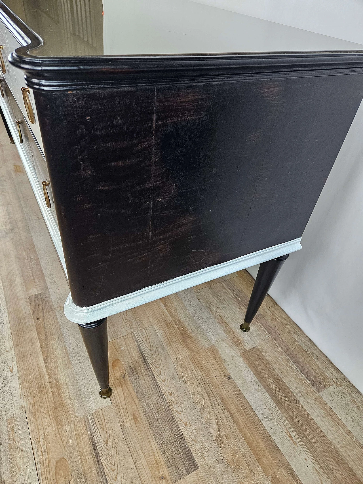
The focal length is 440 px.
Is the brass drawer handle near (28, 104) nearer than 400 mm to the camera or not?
No.

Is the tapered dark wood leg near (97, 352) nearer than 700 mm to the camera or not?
No.

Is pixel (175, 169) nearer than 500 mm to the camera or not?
No.

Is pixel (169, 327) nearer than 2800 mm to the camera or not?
Yes.

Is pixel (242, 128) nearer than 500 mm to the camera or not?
No.

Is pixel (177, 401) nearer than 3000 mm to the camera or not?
Yes.

